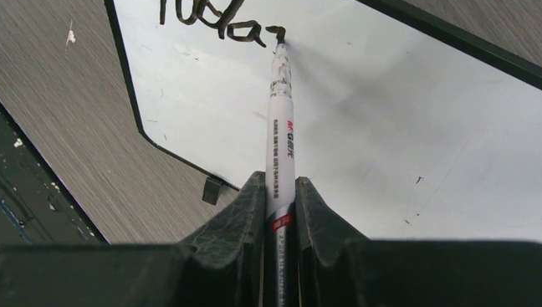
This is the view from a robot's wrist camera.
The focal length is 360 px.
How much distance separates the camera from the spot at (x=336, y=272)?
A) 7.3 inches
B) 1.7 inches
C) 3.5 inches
B) 1.7 inches
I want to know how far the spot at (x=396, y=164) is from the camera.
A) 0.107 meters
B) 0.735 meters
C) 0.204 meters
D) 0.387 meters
C) 0.204 meters
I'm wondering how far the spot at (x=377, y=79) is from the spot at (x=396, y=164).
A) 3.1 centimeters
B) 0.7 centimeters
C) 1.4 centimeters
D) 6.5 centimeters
D) 6.5 centimeters
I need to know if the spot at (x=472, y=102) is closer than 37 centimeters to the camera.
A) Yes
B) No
A) Yes
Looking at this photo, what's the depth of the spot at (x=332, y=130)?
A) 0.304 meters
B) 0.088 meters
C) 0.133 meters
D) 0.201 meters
D) 0.201 meters
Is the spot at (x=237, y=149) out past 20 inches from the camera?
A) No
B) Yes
A) No
